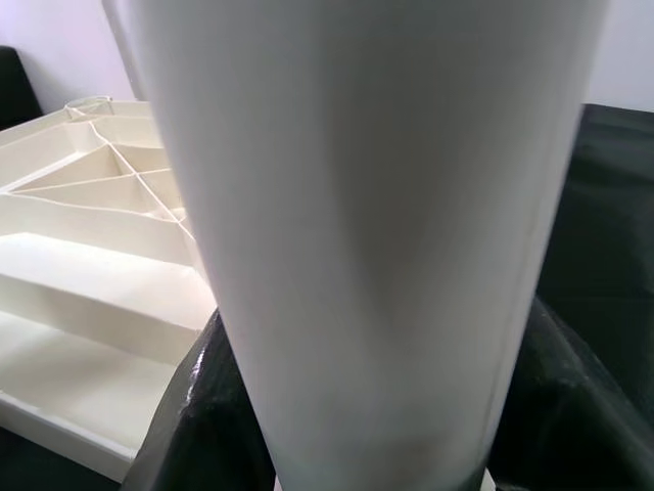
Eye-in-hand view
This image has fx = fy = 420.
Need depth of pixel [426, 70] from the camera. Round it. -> roughly 0.04 metres
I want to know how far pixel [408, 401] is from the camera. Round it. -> roughly 0.05 metres
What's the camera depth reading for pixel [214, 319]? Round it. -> roughly 0.07 metres
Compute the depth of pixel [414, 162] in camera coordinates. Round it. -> roughly 0.04 metres
